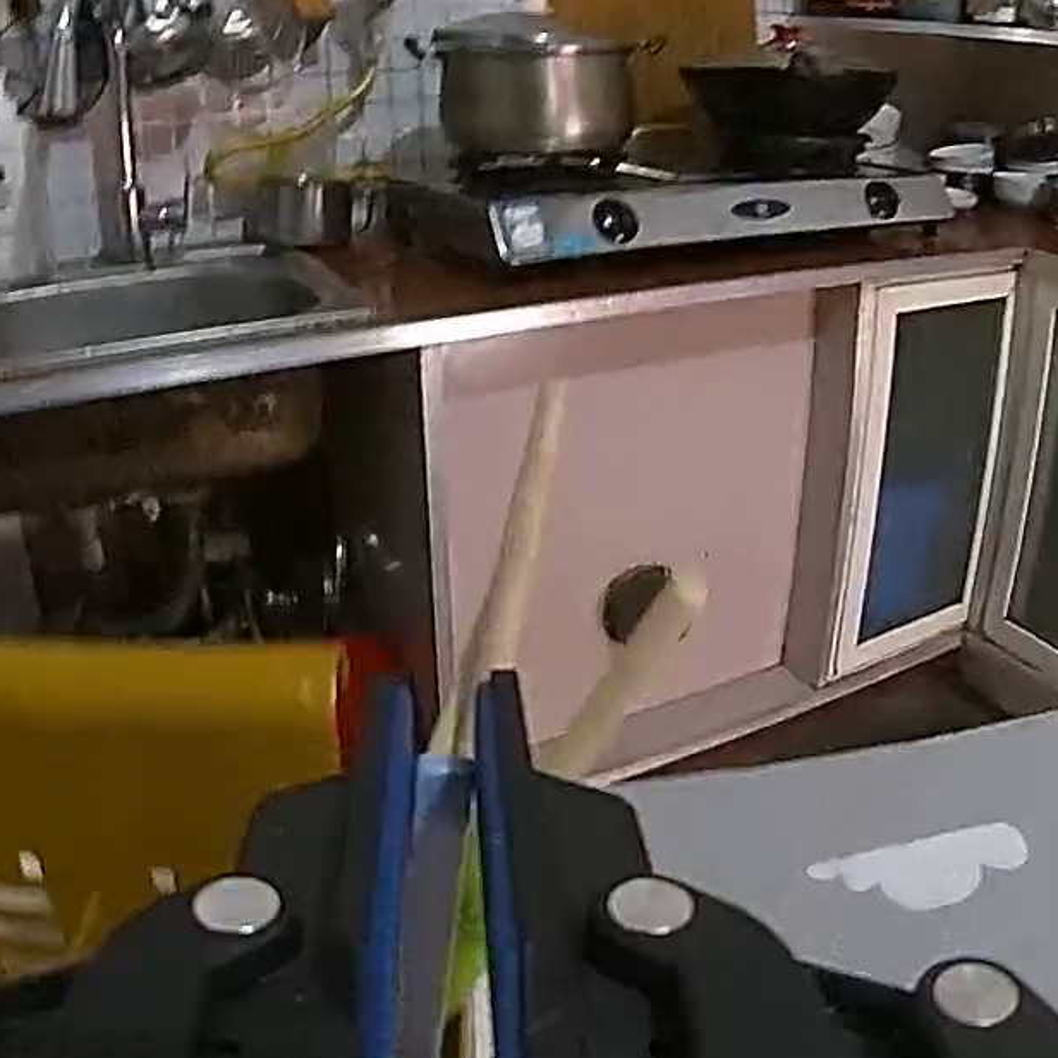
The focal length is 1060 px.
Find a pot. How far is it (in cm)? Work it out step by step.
Location: (531, 85)
Edges: (440, 79), (631, 76)
Size in pixels = sqrt((631 - 440)^2 + (79 - 76)^2) = 191 px
Real size: about 23.2 cm
Depth = focal length * real size / size in pixels = 1060 * 23.2 / 191 = 128.8 cm
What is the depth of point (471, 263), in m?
1.23
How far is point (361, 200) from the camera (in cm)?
144.7
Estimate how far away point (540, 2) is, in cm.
125.7
